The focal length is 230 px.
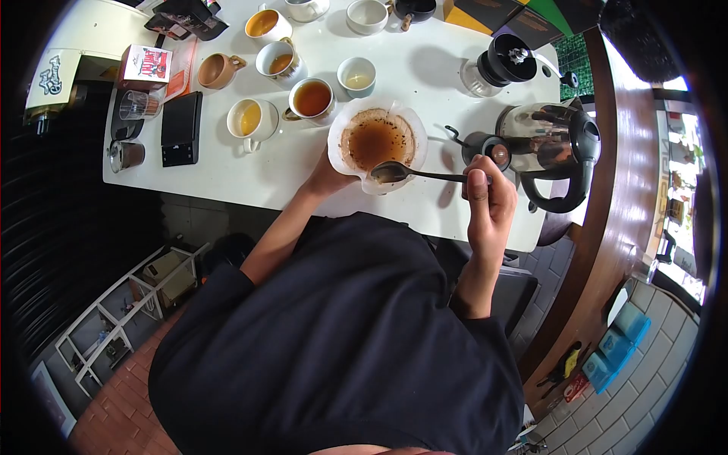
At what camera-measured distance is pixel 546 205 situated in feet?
1.10

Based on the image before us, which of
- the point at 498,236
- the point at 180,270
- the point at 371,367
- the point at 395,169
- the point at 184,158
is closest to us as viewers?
the point at 371,367

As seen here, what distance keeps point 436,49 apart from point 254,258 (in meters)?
0.55

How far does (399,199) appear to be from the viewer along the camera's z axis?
46.5 cm

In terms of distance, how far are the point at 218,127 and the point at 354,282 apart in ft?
1.53

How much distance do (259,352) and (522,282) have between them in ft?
2.64

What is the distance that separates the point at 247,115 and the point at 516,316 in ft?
3.38

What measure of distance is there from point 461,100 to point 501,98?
0.345 ft

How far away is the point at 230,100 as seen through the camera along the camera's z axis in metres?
0.42

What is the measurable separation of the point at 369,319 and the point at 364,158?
198 mm

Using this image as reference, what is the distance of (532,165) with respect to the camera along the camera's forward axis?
378mm

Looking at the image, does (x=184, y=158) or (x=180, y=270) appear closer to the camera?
(x=184, y=158)

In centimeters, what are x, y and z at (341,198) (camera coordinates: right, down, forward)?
(-3.0, -5.8, 46.6)

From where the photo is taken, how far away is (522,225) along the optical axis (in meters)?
0.46

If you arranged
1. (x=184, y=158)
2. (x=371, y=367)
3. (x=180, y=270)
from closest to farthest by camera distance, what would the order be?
(x=371, y=367) → (x=184, y=158) → (x=180, y=270)

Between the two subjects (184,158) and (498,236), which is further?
(184,158)

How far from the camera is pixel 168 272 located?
1201 mm

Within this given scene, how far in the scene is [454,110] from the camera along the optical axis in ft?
1.32

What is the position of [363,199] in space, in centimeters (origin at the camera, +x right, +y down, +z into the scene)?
(1.6, -5.5, 46.8)

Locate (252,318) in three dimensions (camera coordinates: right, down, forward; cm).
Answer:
(-9.7, 8.6, 19.2)

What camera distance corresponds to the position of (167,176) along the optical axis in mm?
474

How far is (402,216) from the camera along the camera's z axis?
0.47 meters

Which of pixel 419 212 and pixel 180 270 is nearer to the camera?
pixel 419 212
